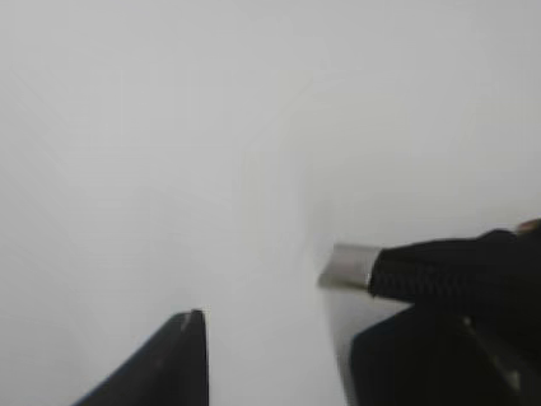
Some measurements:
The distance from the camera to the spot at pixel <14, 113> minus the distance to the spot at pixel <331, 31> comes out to -8.9cm.
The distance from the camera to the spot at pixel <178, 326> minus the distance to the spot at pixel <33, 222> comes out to -17.6cm.
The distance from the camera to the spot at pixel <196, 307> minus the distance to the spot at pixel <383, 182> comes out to -6.5cm.
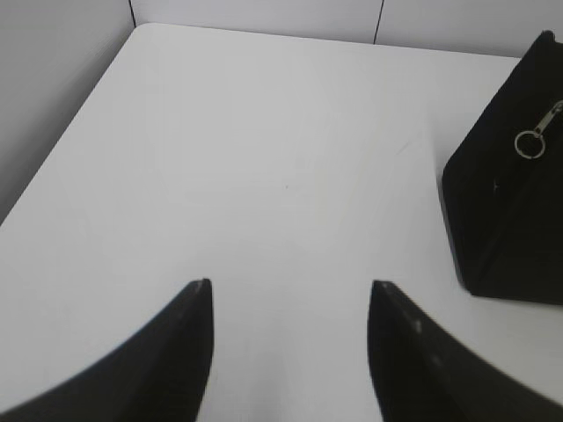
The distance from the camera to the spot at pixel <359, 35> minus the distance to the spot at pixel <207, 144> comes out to 18.0cm.
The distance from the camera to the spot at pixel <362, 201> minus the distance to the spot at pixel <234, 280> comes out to 8.0cm.
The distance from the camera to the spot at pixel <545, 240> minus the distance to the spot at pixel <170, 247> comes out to -7.2cm.
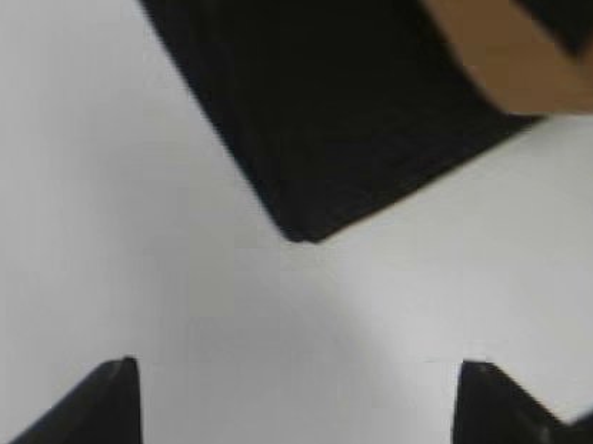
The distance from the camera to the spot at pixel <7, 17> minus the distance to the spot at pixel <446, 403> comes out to 4.6cm.
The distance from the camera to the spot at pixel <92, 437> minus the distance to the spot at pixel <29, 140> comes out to -20.5cm.
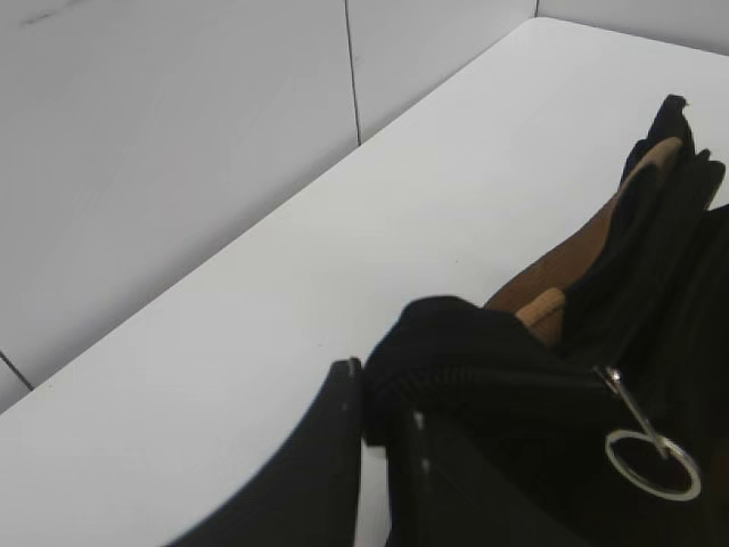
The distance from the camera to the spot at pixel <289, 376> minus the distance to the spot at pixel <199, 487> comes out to 4.8cm.
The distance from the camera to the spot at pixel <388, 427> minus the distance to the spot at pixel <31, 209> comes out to -26.4cm.
